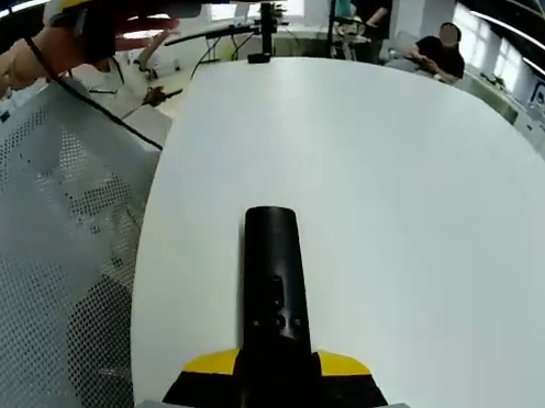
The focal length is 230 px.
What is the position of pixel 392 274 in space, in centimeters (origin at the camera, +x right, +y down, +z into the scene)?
(8.9, 5.0, 14.9)

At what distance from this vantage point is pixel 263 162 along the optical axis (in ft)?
0.767

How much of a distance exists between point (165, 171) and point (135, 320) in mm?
157

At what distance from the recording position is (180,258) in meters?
0.162

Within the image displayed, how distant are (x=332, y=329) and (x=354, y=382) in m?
0.060

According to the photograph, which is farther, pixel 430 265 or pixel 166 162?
pixel 166 162

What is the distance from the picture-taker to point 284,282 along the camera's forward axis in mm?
119

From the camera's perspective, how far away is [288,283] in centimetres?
12.0

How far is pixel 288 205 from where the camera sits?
0.195 metres

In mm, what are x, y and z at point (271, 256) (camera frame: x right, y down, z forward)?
(0, 30, 129)

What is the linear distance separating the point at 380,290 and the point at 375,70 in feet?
2.165

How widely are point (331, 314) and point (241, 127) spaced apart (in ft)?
0.789

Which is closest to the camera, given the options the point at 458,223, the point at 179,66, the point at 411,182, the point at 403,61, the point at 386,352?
the point at 386,352

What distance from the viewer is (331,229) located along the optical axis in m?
0.177

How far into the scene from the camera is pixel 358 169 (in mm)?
228

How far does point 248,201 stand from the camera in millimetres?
198

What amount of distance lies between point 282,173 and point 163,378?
19.8 centimetres

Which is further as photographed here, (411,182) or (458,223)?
(411,182)

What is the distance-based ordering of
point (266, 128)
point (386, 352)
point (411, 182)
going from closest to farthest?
point (386, 352) → point (411, 182) → point (266, 128)

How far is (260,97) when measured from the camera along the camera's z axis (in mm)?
358

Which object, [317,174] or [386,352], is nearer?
[386,352]

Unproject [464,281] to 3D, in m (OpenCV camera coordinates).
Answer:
(0.164, 0.058, 0.140)

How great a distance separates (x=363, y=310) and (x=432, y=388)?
81 millimetres
